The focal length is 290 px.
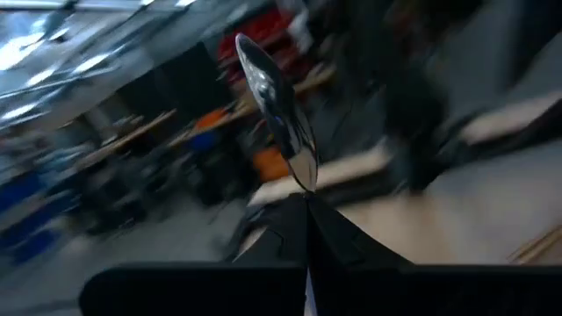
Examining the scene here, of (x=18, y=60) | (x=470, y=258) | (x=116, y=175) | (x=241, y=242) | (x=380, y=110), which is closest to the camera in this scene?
(x=470, y=258)

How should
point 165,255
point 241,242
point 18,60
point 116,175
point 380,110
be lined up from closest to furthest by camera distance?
1. point 380,110
2. point 241,242
3. point 165,255
4. point 116,175
5. point 18,60

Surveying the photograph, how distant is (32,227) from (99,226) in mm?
1007

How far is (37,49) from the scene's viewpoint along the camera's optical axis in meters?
3.970

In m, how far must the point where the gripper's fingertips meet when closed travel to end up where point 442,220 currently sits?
0.346

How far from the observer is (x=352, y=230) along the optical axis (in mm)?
74

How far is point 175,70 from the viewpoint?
400.5 cm

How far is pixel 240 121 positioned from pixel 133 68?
2.444 meters

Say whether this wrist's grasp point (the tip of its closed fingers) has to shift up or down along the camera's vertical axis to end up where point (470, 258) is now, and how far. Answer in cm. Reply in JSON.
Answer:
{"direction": "down", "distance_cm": 9.1}

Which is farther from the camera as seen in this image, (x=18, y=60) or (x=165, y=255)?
(x=18, y=60)

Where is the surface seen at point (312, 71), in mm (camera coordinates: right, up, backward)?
(264, 802, -2555)

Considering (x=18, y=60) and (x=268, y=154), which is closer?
(x=268, y=154)

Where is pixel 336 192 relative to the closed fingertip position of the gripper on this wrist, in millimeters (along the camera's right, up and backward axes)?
(91, -41, -426)

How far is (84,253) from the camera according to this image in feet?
11.387

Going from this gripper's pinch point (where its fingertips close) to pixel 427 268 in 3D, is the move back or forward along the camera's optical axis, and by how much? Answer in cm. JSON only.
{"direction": "back", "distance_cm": 7.4}

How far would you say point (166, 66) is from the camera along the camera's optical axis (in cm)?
397.7

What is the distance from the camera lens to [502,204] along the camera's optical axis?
0.358m

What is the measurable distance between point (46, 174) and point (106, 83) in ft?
5.452

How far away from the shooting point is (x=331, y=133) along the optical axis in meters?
2.801

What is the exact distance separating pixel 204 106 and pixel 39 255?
2.999 m

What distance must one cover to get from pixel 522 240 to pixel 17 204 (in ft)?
16.168

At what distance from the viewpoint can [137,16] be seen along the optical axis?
13.357 ft

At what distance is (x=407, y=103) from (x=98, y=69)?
494.8 centimetres

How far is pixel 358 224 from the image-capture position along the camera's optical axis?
451mm

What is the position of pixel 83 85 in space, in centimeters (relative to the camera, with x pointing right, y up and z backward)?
(-298.6, 112.7, -422.2)

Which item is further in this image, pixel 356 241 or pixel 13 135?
pixel 13 135

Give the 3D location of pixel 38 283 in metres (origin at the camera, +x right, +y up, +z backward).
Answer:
(-2.814, -1.419, -3.238)
